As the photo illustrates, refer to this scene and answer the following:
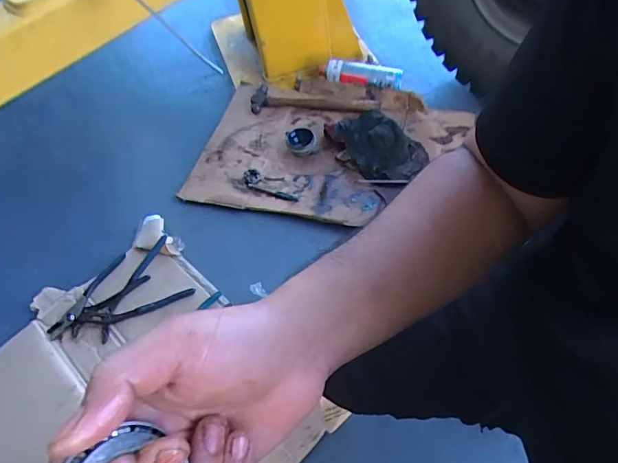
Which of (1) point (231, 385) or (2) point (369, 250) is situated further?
(2) point (369, 250)

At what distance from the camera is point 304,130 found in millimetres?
1134

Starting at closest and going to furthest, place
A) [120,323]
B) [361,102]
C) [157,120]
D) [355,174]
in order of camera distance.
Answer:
[120,323]
[355,174]
[361,102]
[157,120]

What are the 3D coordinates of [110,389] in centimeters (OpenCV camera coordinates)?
(-7.9, 6.3, 18.3)

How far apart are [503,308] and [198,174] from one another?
33.59 inches

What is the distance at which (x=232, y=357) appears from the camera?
0.653 ft

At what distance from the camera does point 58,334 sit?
36.23 inches

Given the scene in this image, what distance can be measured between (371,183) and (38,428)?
31.46 inches

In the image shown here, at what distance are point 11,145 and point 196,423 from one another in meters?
1.428

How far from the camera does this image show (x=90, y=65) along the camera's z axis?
4.140 feet

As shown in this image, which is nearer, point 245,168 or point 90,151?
point 245,168

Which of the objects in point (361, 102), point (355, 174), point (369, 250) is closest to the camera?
point (369, 250)

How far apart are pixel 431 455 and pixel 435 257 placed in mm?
489

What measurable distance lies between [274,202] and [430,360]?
2.048 feet

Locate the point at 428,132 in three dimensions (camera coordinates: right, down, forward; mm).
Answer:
(310, -254, 1124)

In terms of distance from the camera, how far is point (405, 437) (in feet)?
2.168

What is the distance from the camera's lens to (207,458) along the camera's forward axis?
21.0cm

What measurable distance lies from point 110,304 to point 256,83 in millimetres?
717

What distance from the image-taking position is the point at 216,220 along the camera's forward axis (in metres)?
1.031

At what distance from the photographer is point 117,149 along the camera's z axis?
1.393m

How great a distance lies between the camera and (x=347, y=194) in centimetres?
101.7

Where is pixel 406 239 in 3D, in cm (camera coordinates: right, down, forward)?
(6.5, 0.5, 29.1)

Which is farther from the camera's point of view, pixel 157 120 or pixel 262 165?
pixel 157 120
